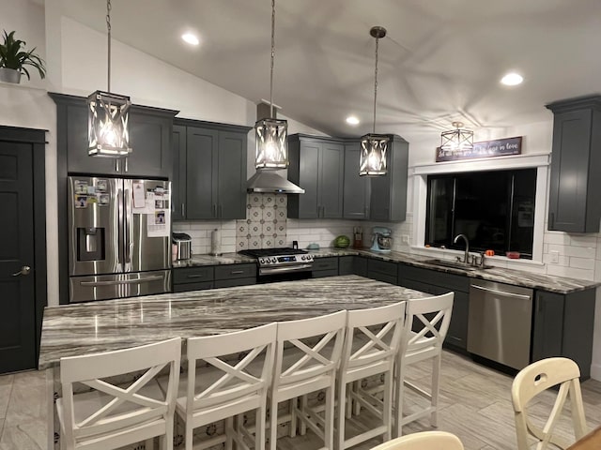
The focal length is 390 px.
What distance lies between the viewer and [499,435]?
2.73 m

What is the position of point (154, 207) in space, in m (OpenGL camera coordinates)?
(-1.41, 0.17, -3.82)

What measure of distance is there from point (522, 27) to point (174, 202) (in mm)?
3447

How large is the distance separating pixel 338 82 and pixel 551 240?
8.57 feet

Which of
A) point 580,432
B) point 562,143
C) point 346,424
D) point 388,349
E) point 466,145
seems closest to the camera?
point 580,432

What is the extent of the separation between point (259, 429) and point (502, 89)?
129 inches

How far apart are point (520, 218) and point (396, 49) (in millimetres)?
2296

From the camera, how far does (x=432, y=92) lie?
3768mm

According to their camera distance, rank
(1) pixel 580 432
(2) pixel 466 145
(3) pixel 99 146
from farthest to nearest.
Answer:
(2) pixel 466 145
(3) pixel 99 146
(1) pixel 580 432

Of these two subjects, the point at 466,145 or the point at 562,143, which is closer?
the point at 562,143

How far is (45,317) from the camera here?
2.17 meters

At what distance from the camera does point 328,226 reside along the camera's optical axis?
5828 millimetres

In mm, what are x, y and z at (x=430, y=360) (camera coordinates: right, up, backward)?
(1280, -1335, -3883)

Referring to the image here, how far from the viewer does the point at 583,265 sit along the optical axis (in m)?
3.59

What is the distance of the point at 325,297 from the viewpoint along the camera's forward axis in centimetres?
272

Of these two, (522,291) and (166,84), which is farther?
(166,84)

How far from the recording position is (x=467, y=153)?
4418 millimetres

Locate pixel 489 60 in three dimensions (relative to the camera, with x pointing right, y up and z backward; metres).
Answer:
(1.46, 1.27, -3.04)

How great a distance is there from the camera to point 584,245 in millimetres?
3568

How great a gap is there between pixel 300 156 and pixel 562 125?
2.85 m

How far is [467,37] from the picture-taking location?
2.84 meters

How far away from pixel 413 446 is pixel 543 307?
9.57 ft

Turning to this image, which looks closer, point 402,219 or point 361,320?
point 361,320
